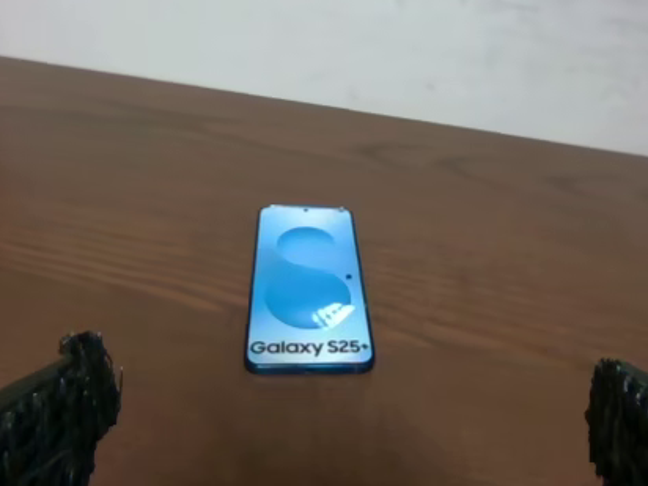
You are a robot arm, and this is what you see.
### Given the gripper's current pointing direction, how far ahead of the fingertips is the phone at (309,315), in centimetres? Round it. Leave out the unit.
18

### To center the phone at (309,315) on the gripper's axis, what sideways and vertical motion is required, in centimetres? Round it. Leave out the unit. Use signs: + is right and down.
-3, 13

